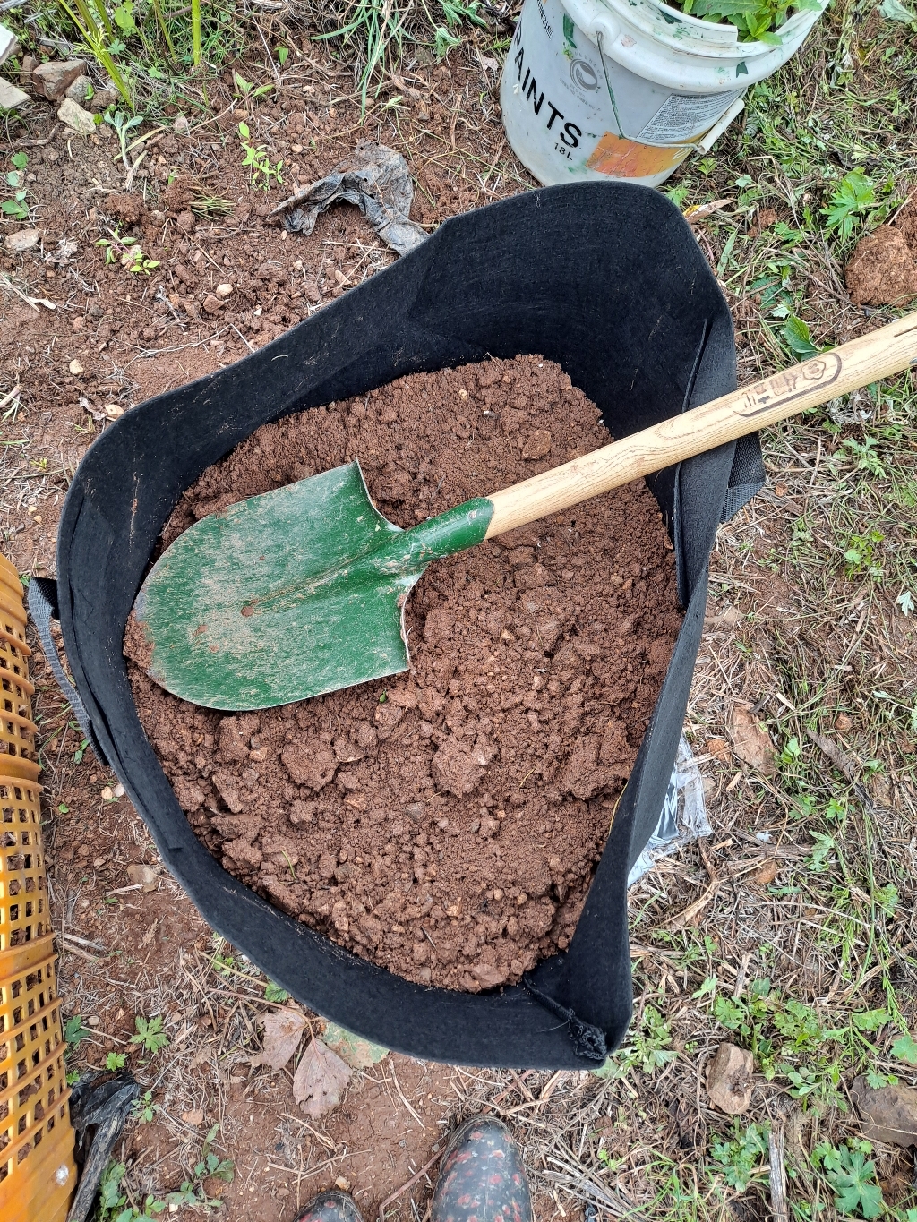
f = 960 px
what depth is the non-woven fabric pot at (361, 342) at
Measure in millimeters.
Maybe 885 millimeters.
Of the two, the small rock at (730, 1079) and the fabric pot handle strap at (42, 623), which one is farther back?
The small rock is further.
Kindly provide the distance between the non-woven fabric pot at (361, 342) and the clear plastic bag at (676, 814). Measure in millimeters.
Straight line: 562 millimeters.
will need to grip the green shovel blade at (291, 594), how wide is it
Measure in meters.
roughly 0.189 meters
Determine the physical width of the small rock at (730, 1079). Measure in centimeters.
Something like 4.5 centimeters.
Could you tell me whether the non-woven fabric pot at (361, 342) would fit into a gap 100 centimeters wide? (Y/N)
Y
